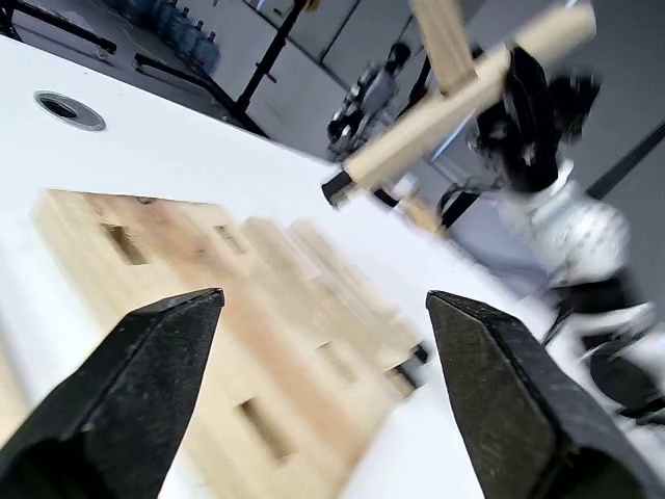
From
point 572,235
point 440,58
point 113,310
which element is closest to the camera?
point 113,310

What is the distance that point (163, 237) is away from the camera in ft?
0.743

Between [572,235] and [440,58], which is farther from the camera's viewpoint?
[572,235]

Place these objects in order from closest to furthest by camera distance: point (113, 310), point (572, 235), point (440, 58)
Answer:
point (113, 310) < point (440, 58) < point (572, 235)

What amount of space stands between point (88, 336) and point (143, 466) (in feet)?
0.513

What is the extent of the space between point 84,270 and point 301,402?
0.149 m

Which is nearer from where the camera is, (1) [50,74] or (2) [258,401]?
(2) [258,401]

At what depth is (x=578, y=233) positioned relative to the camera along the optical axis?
0.309m

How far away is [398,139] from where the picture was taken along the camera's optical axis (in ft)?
0.805

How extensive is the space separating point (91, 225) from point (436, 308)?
0.209 metres

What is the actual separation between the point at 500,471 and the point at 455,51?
26.8 centimetres

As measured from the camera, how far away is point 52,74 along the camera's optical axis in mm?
338

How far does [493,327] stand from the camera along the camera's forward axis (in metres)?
0.068

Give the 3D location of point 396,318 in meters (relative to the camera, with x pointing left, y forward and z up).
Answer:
(-0.079, 0.391, -0.058)

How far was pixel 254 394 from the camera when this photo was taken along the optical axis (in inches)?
7.34

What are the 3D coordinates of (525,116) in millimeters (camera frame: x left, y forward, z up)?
(-157, 257, 126)

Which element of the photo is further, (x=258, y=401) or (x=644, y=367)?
(x=644, y=367)

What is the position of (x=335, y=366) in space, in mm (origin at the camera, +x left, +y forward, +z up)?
(-2, 255, -77)

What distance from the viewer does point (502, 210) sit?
334mm

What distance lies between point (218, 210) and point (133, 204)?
0.079 meters

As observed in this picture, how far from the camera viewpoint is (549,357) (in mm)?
60

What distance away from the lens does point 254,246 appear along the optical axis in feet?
0.971
